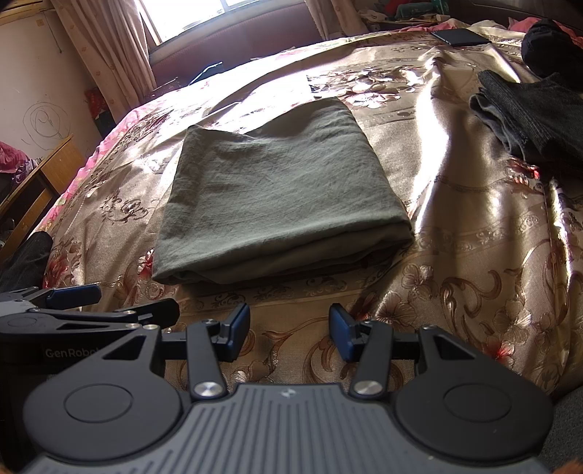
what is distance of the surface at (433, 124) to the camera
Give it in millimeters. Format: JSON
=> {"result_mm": 237}
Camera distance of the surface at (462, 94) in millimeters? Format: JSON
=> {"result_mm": 289}
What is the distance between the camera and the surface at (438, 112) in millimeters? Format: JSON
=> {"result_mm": 244}
